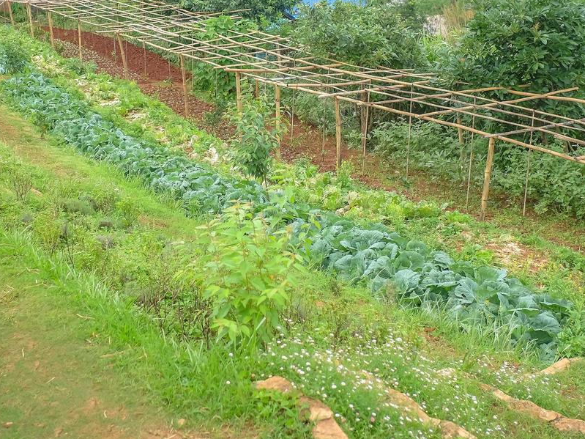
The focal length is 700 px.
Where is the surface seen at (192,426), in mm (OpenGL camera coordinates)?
(-604, -1238, -4297)

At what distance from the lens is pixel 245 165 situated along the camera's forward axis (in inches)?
388

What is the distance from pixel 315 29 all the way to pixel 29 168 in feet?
23.8

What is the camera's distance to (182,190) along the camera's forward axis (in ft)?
31.1

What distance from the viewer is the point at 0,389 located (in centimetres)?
472

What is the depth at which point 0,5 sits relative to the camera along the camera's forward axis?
24517 mm

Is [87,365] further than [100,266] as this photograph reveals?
No

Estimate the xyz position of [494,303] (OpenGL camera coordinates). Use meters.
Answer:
(1.92, -0.78, -6.81)

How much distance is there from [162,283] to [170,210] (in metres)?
3.32

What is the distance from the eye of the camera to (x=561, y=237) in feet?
30.8

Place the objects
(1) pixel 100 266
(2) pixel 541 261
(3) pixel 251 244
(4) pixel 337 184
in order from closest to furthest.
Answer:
(3) pixel 251 244, (1) pixel 100 266, (2) pixel 541 261, (4) pixel 337 184

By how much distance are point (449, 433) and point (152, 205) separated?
218 inches

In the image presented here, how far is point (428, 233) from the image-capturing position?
8979mm

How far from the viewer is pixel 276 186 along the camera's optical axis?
987 cm

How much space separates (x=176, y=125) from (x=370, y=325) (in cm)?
877

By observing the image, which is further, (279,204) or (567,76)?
(567,76)

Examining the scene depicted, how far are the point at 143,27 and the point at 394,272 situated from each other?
461 inches

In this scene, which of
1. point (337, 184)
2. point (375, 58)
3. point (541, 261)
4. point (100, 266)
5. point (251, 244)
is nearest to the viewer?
point (251, 244)

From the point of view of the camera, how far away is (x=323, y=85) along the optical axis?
11638 mm

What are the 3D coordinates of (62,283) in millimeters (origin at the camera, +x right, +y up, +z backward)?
(-1967, -541, -5959)

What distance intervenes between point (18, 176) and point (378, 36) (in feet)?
26.3

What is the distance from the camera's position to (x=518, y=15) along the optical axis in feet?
38.0

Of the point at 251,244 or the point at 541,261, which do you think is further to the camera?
the point at 541,261
